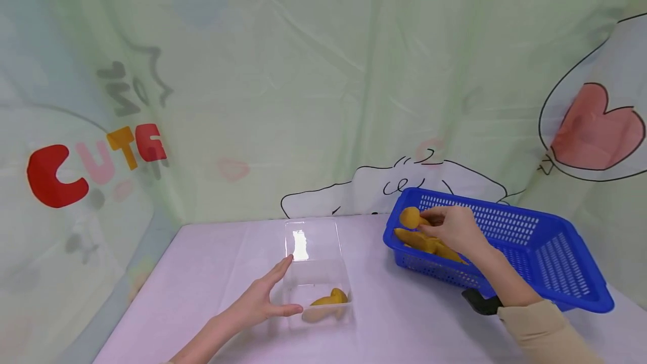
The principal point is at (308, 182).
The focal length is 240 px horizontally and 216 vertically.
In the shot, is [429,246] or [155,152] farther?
[155,152]

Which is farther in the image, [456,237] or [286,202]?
[286,202]

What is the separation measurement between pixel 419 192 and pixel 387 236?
23.6 cm

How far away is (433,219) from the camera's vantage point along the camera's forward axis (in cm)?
44.9

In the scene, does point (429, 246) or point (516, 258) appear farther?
point (516, 258)

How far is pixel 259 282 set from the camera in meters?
0.410

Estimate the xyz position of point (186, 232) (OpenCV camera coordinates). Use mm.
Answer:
(-355, 161, 704)

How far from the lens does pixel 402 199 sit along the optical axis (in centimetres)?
63.2

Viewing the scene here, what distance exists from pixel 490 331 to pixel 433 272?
130 mm

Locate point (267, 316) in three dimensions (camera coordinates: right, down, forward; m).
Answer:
(-0.065, 0.234, 0.384)

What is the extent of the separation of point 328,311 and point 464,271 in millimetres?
271

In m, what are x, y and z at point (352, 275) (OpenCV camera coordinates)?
(0.097, 0.225, 0.533)

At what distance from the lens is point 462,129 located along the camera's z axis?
0.623m

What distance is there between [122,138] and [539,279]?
3.066 ft

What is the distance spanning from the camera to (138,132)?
0.549 m

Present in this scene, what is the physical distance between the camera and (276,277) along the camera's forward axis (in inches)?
16.83

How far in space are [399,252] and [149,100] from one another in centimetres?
63.5

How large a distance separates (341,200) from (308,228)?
0.130 meters

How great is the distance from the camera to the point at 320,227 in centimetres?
68.8

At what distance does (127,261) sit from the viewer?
0.503 meters

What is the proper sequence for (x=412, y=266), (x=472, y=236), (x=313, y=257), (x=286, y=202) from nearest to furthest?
(x=472, y=236) → (x=412, y=266) → (x=313, y=257) → (x=286, y=202)

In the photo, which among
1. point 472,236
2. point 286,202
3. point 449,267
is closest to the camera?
point 472,236

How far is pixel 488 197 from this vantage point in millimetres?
730
